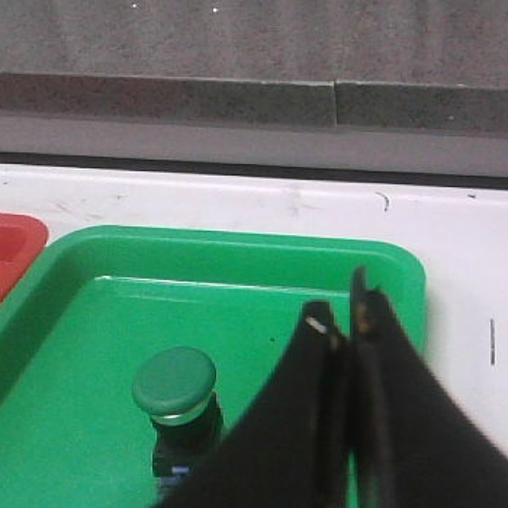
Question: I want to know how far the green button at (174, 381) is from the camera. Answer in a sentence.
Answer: The estimated depth of the green button at (174, 381) from the camera is 32.3 cm.

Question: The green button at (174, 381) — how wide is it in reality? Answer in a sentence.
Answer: The true width of the green button at (174, 381) is 3.6 cm.

